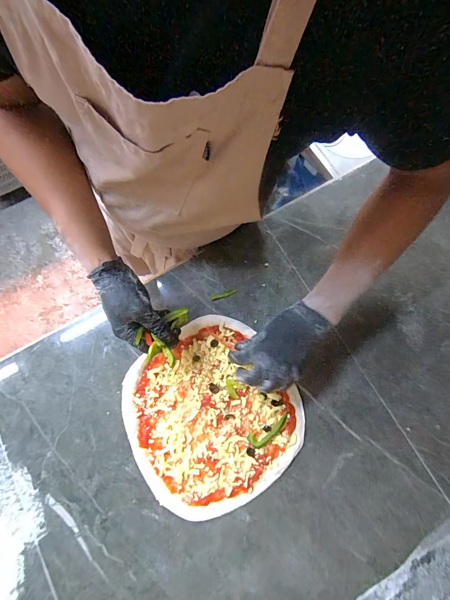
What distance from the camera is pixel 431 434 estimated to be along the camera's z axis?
1.523ft

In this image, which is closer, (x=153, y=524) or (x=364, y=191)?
(x=153, y=524)

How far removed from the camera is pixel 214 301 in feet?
1.740

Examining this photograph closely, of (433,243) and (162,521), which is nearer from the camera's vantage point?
(162,521)

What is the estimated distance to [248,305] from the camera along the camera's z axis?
526mm

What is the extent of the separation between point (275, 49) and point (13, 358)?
23.74 inches

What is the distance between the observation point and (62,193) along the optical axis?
37.6 cm

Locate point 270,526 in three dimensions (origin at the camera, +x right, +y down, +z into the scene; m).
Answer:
(0.071, 0.357, 0.450)

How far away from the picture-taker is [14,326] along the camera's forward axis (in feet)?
4.847

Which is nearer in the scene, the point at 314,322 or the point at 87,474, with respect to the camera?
the point at 314,322

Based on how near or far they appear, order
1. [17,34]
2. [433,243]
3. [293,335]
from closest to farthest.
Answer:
1. [17,34]
2. [293,335]
3. [433,243]

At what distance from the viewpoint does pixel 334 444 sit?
18.62 inches

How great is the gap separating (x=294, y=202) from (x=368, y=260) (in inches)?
9.35

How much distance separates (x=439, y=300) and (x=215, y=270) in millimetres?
414

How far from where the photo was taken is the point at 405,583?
0.429 m

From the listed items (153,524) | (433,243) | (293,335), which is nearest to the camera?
(293,335)

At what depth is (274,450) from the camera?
0.465m

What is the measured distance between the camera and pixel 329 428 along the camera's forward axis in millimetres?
480

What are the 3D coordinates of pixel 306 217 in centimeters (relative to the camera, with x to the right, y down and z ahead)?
(16.1, -16.4, 56.5)

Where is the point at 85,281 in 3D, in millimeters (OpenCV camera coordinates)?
(-716, -94, 1471)

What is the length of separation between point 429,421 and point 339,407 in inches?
5.62

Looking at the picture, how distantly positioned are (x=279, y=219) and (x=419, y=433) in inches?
17.45

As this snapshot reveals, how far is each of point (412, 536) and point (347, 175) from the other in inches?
25.01
